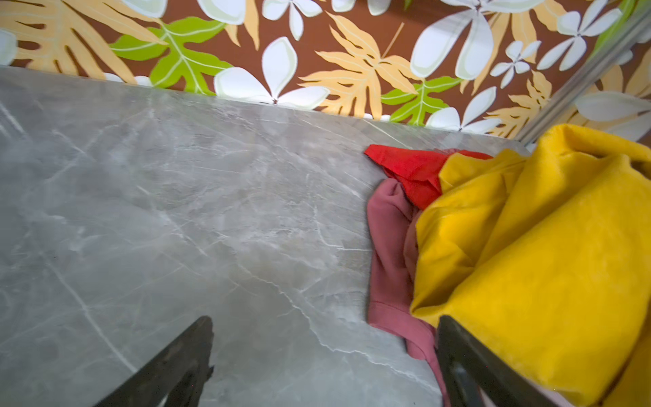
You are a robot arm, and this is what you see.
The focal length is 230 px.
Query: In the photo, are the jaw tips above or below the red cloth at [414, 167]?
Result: below
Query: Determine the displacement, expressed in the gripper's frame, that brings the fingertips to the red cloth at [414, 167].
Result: right by 5.7 inches, down by 1.1 inches and forward by 10.9 inches
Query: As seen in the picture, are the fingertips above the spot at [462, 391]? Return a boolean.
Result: true
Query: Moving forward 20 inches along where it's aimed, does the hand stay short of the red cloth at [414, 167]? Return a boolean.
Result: false
